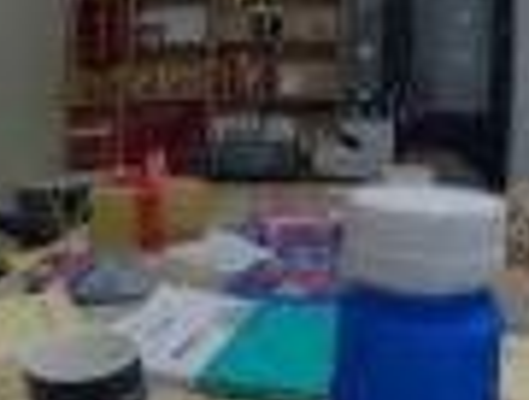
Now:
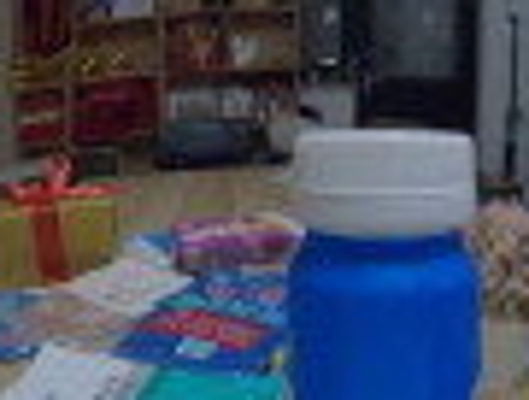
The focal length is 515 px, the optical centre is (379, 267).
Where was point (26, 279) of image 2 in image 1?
[123, 247]
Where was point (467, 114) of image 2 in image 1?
[498, 149]
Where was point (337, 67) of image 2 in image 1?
[376, 101]
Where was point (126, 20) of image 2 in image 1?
[178, 44]
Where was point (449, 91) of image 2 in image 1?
[481, 126]
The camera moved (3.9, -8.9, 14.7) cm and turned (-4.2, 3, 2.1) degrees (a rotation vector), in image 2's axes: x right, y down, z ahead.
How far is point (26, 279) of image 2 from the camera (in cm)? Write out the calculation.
In image 1: (123, 247)
Lens distortion: too large to triangulate
Depth ≈ 61.1 cm
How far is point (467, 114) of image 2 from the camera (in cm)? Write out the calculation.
In image 1: (498, 149)
Lens distortion: too large to triangulate
Depth ≈ 354.8 cm
